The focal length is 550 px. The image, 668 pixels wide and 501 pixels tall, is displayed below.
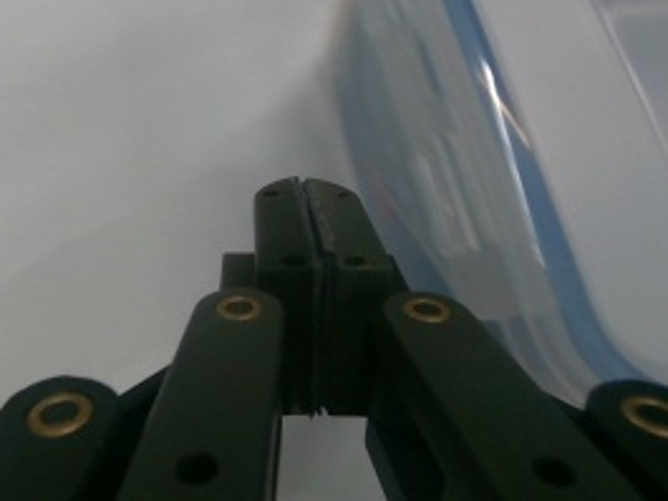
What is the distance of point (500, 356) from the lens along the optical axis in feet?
0.23

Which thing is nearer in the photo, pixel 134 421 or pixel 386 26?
pixel 134 421

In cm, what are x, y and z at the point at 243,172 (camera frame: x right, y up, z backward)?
(-2.5, 2.1, -14.6)

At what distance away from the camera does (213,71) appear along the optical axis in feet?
0.51

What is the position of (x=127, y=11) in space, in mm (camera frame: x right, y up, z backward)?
(-61, 71, -155)

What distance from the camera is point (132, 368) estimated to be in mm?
122

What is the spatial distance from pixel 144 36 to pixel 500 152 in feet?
0.38

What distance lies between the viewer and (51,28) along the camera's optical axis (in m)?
0.15

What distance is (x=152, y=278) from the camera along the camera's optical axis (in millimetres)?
130

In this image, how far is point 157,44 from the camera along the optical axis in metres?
0.15

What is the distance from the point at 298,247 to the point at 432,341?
0.03 metres

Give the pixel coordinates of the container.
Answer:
[535, 190]

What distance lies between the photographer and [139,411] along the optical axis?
6.5 centimetres

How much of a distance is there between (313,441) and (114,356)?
50 millimetres

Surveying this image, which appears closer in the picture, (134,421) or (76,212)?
(134,421)

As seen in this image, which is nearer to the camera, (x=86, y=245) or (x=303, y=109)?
(x=86, y=245)

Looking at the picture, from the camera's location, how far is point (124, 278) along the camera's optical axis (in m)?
0.13
